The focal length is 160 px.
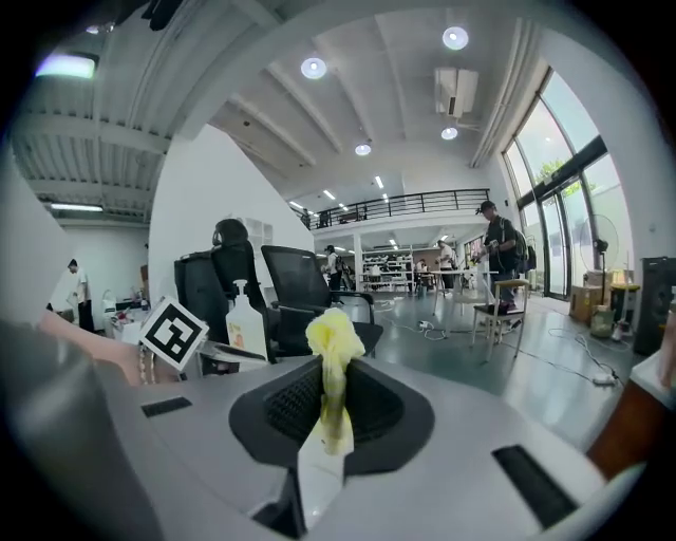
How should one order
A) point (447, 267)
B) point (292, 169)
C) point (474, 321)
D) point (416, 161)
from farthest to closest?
point (292, 169) → point (416, 161) → point (447, 267) → point (474, 321)

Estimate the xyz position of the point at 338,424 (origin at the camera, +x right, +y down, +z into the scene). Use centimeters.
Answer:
(0.1, 11.1, 9.4)

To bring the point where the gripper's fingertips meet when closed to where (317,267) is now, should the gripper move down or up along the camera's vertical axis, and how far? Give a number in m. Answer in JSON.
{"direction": "up", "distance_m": 0.117}

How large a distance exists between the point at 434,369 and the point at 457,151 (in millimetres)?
6814

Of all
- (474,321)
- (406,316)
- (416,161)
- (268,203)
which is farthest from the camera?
(416,161)

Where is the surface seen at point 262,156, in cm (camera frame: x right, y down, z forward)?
(-276.4, -439.9, 472.5)

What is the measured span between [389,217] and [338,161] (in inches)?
115.82

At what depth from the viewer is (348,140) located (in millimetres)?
4777

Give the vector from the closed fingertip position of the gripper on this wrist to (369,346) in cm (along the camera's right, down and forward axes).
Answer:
(16.1, 28.7, 62.8)

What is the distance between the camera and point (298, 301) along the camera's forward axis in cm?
87.6

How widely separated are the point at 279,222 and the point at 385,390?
3.745 metres

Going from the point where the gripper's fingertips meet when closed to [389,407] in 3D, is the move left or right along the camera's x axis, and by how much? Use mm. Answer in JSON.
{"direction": "right", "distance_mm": 31}

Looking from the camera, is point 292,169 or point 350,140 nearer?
point 350,140

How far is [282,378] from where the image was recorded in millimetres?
66

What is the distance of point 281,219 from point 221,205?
1.474m

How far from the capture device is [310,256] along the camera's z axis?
119.3cm

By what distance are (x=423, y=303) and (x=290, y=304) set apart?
3.340 meters

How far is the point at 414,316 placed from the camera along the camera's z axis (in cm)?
249.7

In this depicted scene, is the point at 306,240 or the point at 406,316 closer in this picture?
the point at 406,316

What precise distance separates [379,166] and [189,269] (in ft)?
20.777

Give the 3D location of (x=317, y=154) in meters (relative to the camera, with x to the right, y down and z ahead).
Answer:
(-0.792, -4.756, 5.311)

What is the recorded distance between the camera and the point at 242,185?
7.990ft

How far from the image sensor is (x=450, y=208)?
4.602 metres

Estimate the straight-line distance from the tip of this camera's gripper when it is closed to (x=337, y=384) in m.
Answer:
0.023

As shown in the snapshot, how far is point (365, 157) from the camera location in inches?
200.30

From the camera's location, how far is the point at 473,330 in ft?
4.153

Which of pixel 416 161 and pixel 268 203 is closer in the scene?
pixel 268 203
